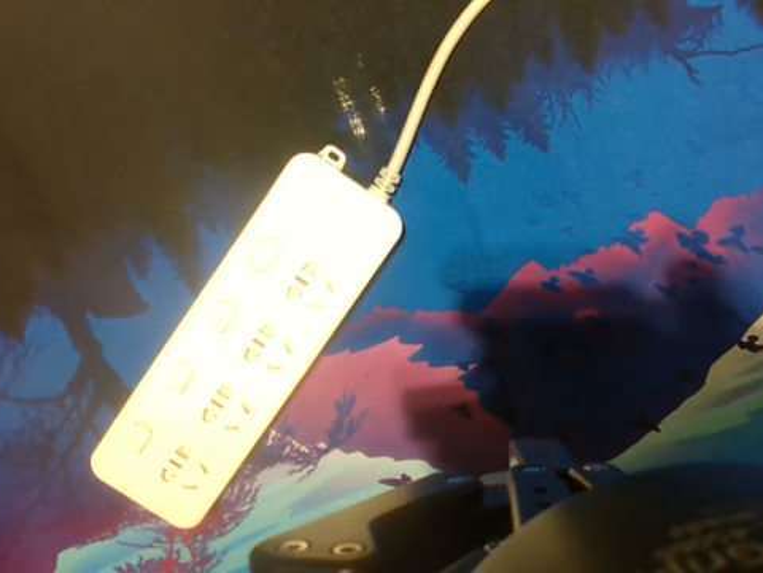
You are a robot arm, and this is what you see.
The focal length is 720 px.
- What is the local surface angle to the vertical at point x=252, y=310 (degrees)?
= 88
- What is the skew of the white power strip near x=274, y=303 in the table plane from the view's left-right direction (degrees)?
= 55
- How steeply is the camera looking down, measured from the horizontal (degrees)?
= 81
